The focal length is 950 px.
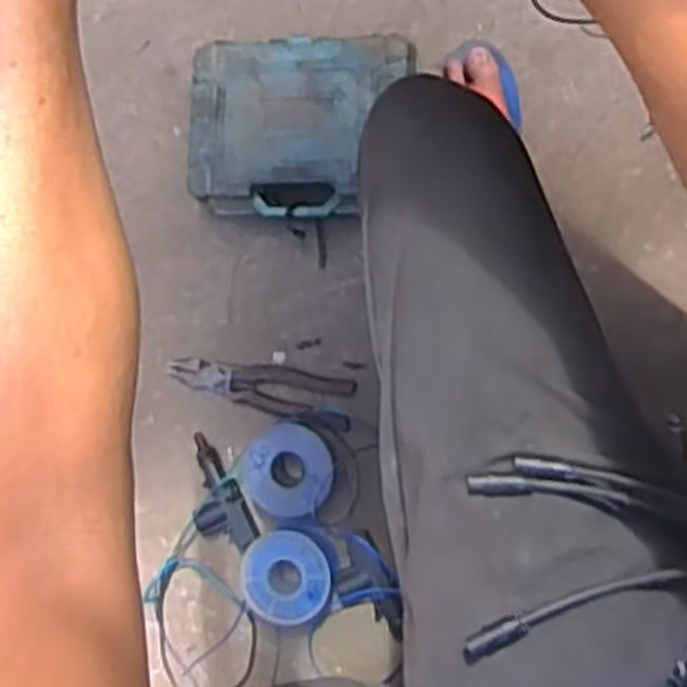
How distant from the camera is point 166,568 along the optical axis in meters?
1.086

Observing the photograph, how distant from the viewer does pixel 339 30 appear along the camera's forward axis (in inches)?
40.81

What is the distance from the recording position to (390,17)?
40.25 inches

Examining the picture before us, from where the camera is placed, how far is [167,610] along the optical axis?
42.60 inches

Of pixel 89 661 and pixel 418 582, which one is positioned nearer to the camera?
pixel 89 661

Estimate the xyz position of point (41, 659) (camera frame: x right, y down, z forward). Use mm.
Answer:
(-87, 91, 278)

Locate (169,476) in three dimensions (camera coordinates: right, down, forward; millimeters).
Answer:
(-197, 150, 1080)

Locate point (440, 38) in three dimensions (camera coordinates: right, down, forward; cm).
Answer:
(10.4, -32.9, 100.6)

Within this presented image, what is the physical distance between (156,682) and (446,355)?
2.408 ft

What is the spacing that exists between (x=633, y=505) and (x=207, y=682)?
725 mm

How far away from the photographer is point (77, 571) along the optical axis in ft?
1.019

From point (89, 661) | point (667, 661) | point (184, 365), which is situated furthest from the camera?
point (184, 365)

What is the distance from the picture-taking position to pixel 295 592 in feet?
3.342

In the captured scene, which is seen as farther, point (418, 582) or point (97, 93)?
point (97, 93)

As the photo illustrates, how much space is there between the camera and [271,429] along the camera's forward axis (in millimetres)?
1031

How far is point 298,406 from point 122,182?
0.327 metres

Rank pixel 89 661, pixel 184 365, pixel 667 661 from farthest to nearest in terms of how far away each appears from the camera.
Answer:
pixel 184 365
pixel 667 661
pixel 89 661

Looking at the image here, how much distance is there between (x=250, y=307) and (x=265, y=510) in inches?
8.78

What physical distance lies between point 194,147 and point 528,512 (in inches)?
25.31

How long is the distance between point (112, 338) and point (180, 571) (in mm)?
799

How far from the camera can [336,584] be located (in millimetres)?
1022

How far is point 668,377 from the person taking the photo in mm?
956
